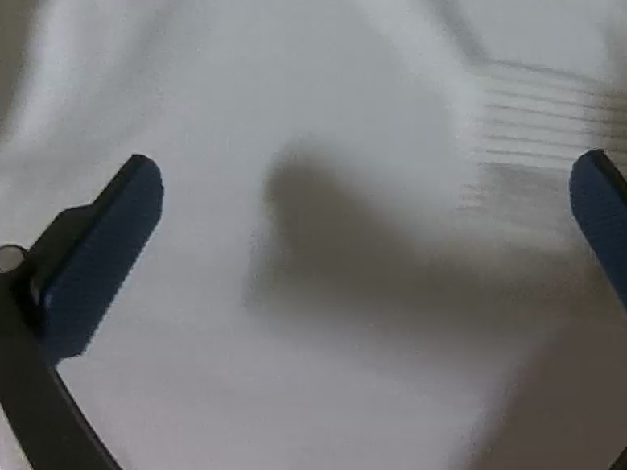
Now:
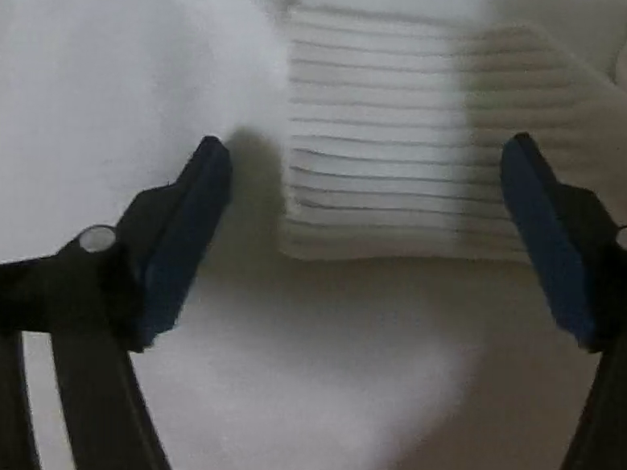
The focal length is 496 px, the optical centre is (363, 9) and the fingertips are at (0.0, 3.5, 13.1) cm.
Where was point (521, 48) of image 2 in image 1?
out of view
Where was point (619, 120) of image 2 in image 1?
out of view
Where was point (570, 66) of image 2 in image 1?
out of view
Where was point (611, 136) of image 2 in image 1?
out of view
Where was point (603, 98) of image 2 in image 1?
out of view
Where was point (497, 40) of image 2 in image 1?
[618, 100]
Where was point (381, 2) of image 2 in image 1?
[529, 53]
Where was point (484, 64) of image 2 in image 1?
[605, 117]
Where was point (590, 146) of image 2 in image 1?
out of view
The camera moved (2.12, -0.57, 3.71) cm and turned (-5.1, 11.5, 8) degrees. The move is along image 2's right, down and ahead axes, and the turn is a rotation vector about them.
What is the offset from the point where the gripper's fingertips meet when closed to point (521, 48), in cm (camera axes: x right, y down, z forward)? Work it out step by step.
In image 1: out of view, so can't triangulate
Depth by eye ≈ 14.4 cm
Right of the camera ≈ 4.8 cm
Down from the camera ≈ 1.2 cm
From the fingertips = (right, down, depth) - fingertips = (4.8, 1.2, 14.4) - (0.0, 3.5, 13.1) = (4.8, -2.3, 1.3) cm
Between the fingers? no
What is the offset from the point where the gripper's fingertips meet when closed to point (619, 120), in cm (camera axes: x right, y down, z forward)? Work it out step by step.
In image 1: out of view, so can't triangulate
Depth by eye ≈ 14.0 cm
Right of the camera ≈ 8.1 cm
Down from the camera ≈ 3.5 cm
From the fingertips = (right, down, depth) - fingertips = (8.1, 3.5, 14.0) - (0.0, 3.5, 13.1) = (8.1, 0.0, 0.9) cm
Between the fingers? no
